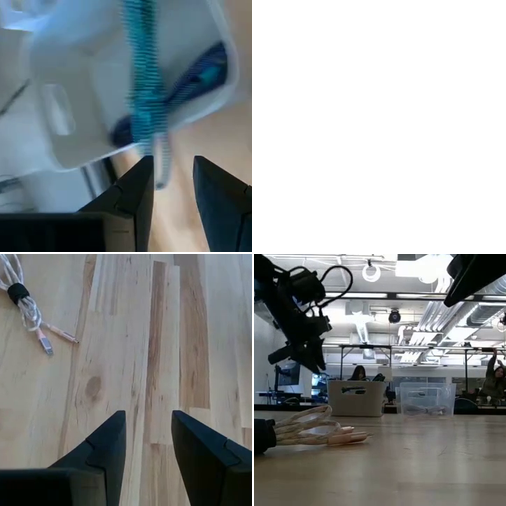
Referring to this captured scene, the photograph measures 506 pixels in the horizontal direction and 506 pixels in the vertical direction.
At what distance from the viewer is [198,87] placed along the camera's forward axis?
189 mm

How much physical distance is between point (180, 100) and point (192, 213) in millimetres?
114

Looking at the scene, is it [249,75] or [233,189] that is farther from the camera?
[249,75]

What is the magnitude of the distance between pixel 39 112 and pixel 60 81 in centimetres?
4.2

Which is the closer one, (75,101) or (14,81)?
(75,101)

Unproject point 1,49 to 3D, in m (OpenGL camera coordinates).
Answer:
(-1.340, 0.833, -2.670)

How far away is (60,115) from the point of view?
0.26 metres

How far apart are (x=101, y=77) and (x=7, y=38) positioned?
8.768 ft

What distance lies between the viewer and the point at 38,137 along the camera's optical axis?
91.80 inches

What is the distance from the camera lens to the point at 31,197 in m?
2.60

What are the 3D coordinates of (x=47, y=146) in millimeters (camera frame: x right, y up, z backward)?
(-75, -20, -231)

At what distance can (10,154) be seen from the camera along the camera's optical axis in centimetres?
280.8

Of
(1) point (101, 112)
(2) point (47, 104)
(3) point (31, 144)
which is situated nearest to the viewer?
(2) point (47, 104)

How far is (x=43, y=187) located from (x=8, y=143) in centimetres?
79.8

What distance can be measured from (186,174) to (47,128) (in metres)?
0.15

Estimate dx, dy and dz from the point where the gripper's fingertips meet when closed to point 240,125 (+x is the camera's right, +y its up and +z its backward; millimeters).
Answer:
(70, 20, -71)

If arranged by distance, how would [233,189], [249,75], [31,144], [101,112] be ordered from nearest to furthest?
[233,189], [249,75], [101,112], [31,144]

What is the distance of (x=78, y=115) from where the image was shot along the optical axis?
0.27m

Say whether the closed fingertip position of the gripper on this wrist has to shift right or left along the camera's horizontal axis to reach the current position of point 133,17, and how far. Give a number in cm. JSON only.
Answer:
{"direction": "left", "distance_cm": 2.0}

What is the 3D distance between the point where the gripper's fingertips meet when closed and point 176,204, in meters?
0.14

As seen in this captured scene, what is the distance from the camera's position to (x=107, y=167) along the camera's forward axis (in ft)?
0.94

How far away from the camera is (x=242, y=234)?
0.06m

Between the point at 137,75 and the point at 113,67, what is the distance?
88 millimetres

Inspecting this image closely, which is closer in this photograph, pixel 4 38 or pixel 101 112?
pixel 101 112

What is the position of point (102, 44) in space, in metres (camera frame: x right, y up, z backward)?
(-0.026, 0.094, -0.270)

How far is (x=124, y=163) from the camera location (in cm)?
27.6

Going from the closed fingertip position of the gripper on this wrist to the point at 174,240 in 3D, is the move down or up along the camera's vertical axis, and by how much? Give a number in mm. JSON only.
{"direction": "down", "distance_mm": 105}
